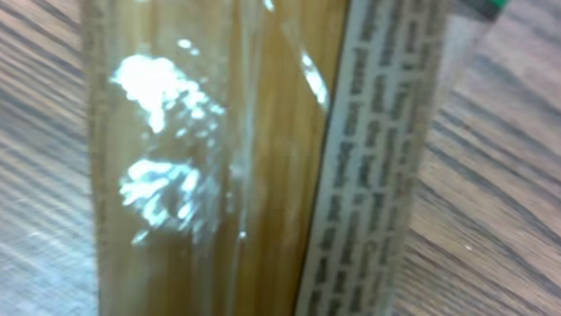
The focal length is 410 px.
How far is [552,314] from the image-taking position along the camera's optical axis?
114 millimetres

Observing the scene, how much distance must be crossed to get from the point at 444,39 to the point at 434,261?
0.179 feet

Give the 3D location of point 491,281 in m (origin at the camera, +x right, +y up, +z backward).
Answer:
(0.054, -0.032, -0.112)

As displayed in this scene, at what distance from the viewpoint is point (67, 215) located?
0.103 m

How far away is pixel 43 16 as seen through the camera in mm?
92

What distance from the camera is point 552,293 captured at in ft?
0.370

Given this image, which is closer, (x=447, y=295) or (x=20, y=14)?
(x=20, y=14)

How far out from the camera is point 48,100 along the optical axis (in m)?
0.097

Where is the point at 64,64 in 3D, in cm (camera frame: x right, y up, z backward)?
(-5.3, 2.3, -9.5)

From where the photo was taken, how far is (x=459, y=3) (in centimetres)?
9.3

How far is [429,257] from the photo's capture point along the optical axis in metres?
0.109

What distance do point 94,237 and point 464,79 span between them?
100 mm

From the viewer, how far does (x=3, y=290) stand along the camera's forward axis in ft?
0.353

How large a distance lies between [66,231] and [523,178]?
11.8cm

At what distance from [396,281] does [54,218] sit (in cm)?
9.3

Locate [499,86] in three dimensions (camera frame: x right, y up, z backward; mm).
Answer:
(49, 16, -100)

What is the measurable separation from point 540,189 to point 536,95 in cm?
2.3

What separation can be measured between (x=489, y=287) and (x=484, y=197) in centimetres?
2.5

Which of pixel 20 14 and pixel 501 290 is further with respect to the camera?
pixel 501 290

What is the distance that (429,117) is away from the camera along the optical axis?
3.95 inches
